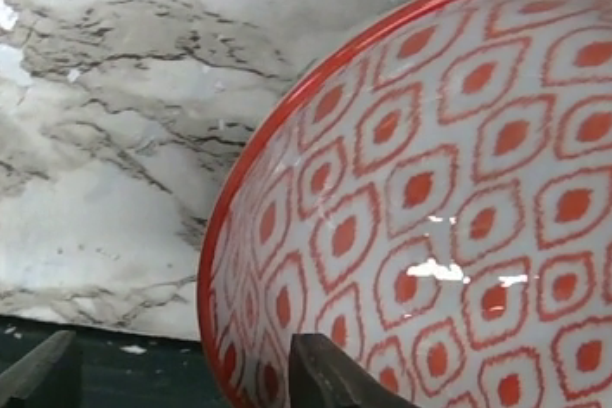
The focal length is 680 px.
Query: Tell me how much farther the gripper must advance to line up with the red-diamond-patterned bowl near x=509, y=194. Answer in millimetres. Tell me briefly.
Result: Roughly 37 millimeters ahead of the tips.
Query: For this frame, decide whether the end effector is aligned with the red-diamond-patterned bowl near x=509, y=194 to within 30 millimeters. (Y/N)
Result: N
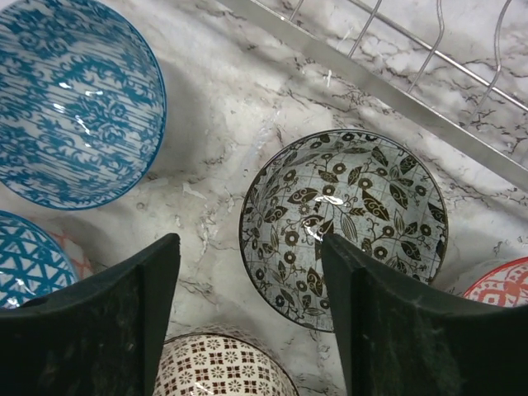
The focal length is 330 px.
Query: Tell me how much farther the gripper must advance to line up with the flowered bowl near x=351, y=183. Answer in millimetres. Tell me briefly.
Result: Roughly 67 millimeters ahead of the tips.
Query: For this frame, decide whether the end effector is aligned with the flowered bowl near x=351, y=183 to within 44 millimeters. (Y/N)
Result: N
